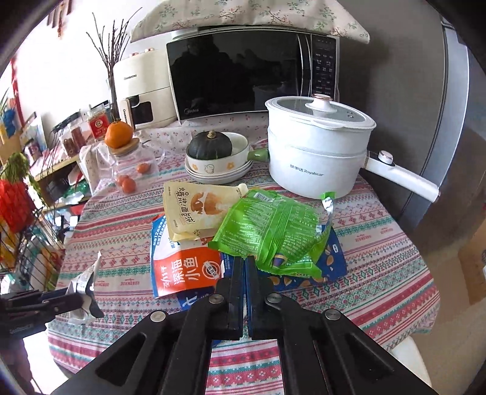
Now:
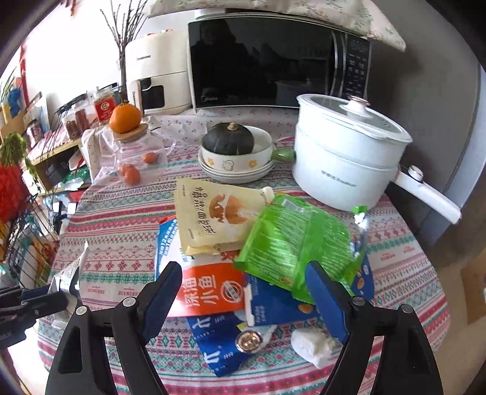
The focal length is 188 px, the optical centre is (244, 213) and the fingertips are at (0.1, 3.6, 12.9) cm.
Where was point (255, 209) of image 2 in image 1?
[231, 202]
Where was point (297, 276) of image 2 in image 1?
[261, 252]
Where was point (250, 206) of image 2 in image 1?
[226, 200]
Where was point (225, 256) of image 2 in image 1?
[205, 241]
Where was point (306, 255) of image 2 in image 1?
[270, 235]
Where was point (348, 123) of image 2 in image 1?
[306, 120]
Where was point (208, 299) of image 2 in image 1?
[192, 276]
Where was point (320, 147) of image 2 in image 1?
[287, 145]
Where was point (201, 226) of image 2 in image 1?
[183, 217]
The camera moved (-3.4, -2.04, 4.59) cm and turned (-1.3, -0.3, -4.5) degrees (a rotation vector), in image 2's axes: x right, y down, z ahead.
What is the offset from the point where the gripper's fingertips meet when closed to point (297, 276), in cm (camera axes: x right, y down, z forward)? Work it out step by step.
In image 1: (261, 252)
Lens distortion: too large to triangulate
Depth ≈ 17.2 cm
Right of the camera ≈ 5.2 cm
Down from the camera ≈ 6.1 cm
Offset = (right, down, depth) - fingertips = (5.2, 6.1, 17.2) - (0.1, 3.6, 12.9) = (5.1, 2.5, 4.3) cm
Would the fingertips close on that exact spot? no
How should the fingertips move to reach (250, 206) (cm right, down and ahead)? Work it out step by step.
In image 1: (226, 200)
Lens distortion: small
Corrected for the turn = (226, 200) rotated by (1.3, 0.3, 4.5) degrees = (228, 194)
Disparity in x = 228 - 250 = -22 px
Pixels from centre = 228 - 244 = -16 px
Depth = (focal length · move right - pixels from centre · move ahead) / disparity = (188 · (-3.4) - (-16) · 4.59) / (-22) = (-639.2 - (-73.44)) / (-22) = -565.76 / (-22) = 25.7 cm
Right of the camera = (x - centre x) · depth / focal length = (250 - 244) · 25.7 / 188 = 0.8 cm
Down from the camera = (y - centre y) · depth / focal length = (206 - 213) · 25.7 / 188 = -1.0 cm
Offset = (right, down, depth) - fingertips = (0.8, -1.0, 25.7) - (0.1, 3.6, 12.9) = (0.7, -4.6, 12.8) cm
Would the fingertips close on that exact spot? no
